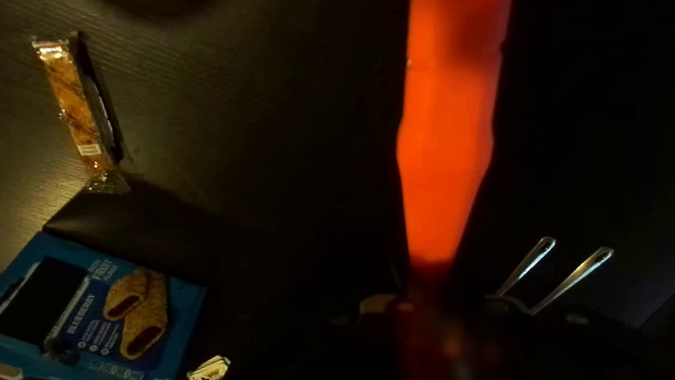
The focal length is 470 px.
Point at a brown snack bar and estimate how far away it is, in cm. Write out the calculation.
Pixel: (75, 104)
Edges: (53, 39), (112, 192)
Span in the image = sqrt((112 - 53)^2 + (192 - 39)^2) = 164 px
Physical span ≈ 15.2 cm
Depth = focal length * physical span / span in the image = 470 * 15.2 / 164 = 43.6 cm
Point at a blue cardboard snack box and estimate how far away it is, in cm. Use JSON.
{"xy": [86, 324], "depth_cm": 48.6}
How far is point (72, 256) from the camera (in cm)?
52.8
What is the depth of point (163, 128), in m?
0.476
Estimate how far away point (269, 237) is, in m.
0.551
